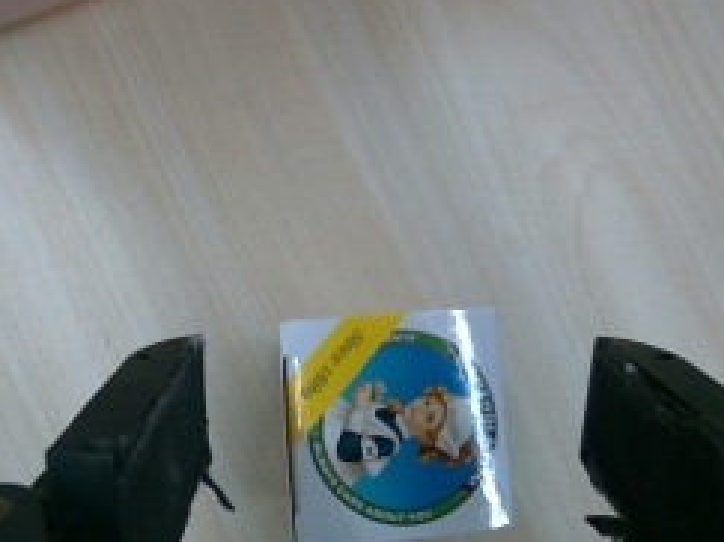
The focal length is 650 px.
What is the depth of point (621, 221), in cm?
20.2
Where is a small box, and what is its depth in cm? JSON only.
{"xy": [397, 463], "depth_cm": 12.5}
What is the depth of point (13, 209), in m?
0.18
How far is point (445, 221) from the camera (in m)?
0.20
